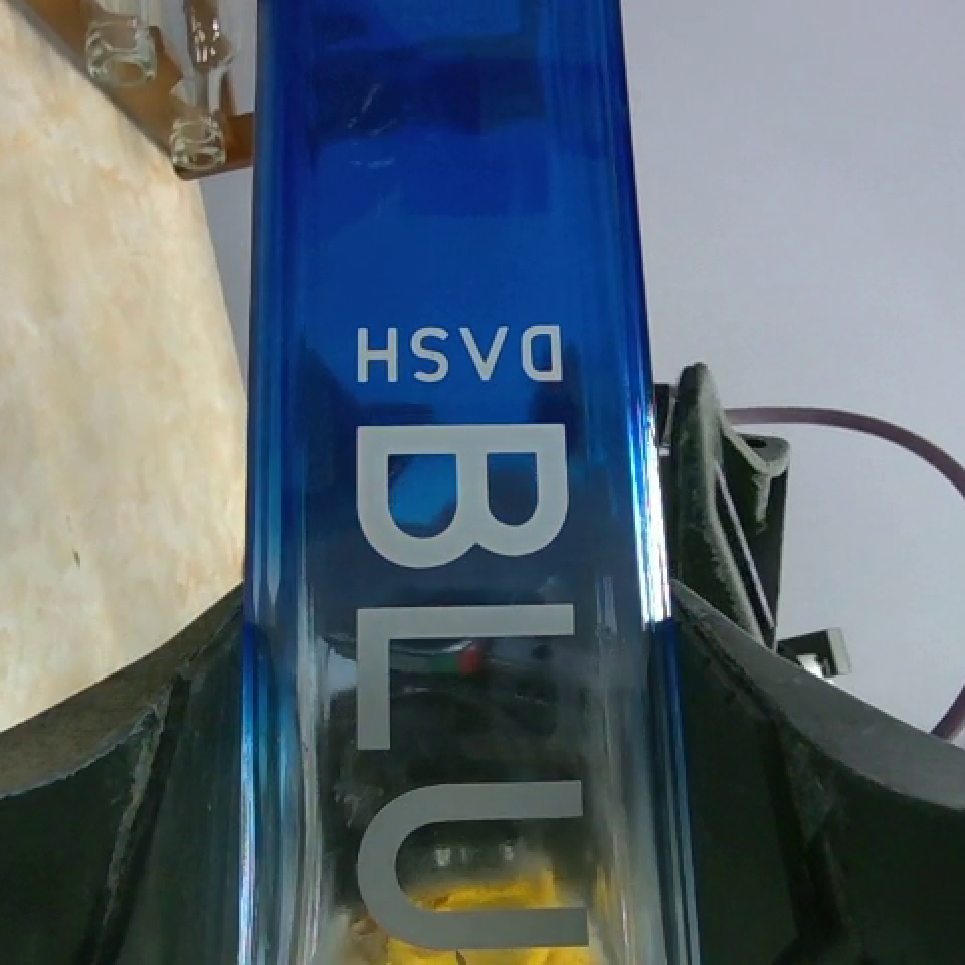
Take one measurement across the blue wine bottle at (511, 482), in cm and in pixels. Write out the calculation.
Physical span ≈ 5.5 cm
Edges: (250, 482), (656, 482)
Span in the image = 656 - 250 = 406 px
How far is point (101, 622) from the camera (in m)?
0.375
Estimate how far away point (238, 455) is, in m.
0.592
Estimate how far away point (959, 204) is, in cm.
65.8
